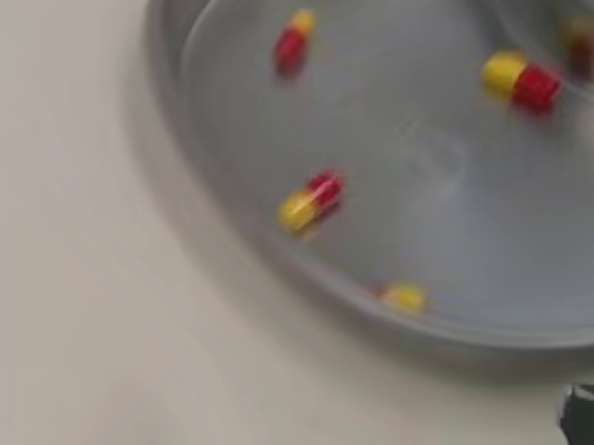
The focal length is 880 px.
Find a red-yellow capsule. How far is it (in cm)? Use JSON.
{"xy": [508, 74], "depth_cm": 23.6}
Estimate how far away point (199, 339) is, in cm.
20.7
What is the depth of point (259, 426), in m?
0.193
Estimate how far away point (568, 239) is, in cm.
21.0
